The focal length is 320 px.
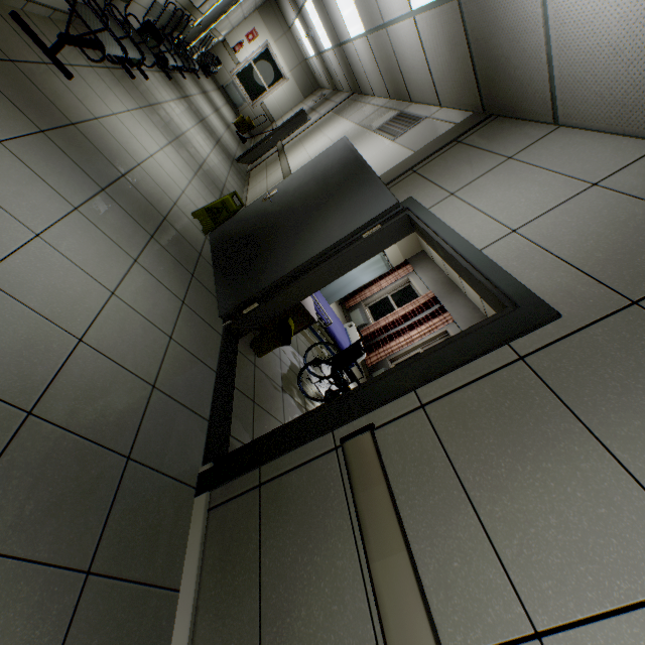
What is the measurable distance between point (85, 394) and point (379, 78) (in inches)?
252

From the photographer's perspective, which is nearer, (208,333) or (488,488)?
(488,488)

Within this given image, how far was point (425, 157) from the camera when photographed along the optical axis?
130 inches

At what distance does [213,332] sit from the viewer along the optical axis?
3.06m

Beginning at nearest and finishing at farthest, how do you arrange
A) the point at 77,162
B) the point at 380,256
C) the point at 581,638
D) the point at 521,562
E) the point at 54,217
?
the point at 581,638 → the point at 521,562 → the point at 54,217 → the point at 77,162 → the point at 380,256

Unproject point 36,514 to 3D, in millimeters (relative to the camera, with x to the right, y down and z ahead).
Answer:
(-1114, 749, 1258)

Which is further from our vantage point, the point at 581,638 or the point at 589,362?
the point at 589,362

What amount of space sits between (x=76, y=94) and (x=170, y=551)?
4001 millimetres

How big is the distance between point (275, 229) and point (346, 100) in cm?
634

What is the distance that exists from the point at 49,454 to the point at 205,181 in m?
4.75

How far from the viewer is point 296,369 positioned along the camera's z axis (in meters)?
4.46

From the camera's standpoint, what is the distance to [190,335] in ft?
8.96

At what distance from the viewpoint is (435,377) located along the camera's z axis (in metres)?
1.60

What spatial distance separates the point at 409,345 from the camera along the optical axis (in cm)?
823

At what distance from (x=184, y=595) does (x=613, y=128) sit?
359 cm

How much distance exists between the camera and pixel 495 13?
2.41 m

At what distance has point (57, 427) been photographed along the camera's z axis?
148 centimetres

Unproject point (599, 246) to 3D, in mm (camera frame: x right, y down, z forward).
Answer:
(1381, -380, 1609)

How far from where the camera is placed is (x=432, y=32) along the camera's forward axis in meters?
3.31

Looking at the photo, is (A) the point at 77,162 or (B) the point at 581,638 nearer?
(B) the point at 581,638

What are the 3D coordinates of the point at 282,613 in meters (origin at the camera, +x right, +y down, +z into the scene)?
(-0.16, 1.17, 1.29)

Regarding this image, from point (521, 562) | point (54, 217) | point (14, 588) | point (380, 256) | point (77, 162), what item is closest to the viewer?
point (521, 562)

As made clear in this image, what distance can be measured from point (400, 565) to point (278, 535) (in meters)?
0.62
